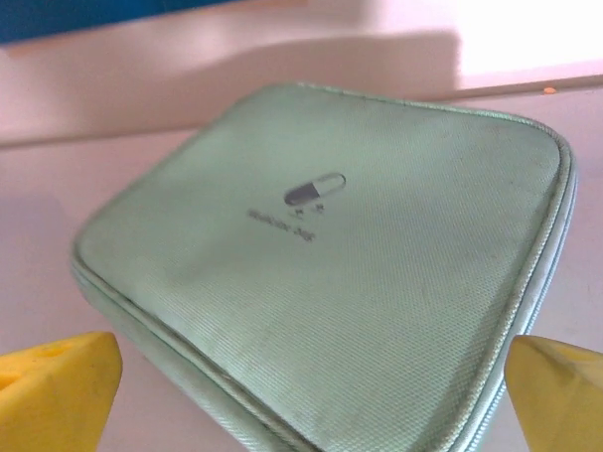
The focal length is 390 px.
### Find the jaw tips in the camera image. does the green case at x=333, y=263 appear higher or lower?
higher

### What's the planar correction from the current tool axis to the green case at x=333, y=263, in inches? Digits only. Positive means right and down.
[0.4, 1.4]

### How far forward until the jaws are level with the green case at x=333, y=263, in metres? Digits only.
0.092

